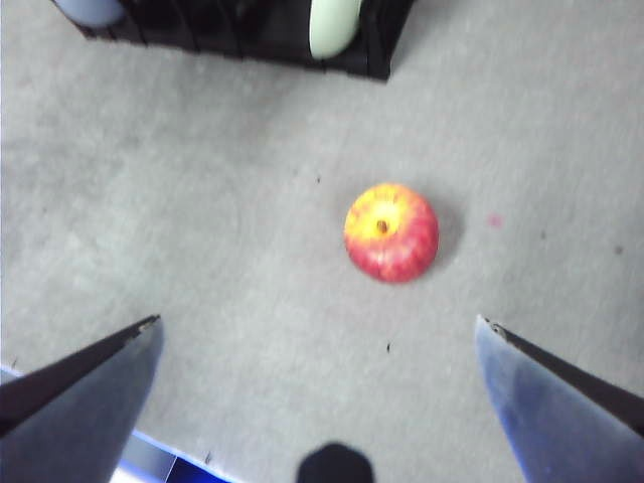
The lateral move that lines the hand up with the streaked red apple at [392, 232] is 46 mm right.
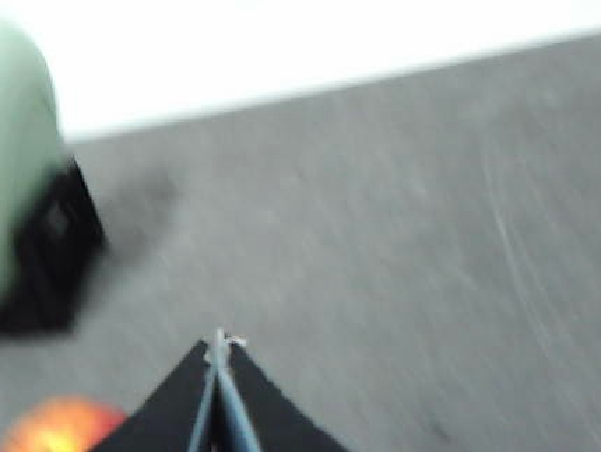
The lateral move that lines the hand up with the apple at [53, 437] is 72 mm left.
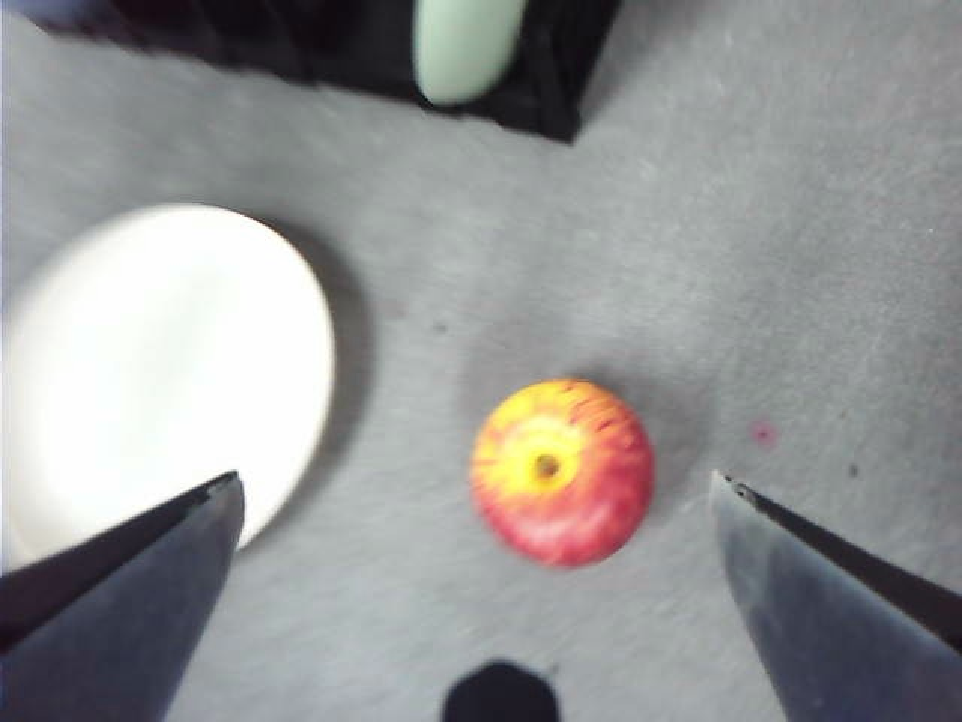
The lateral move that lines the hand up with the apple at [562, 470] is 26 mm right.
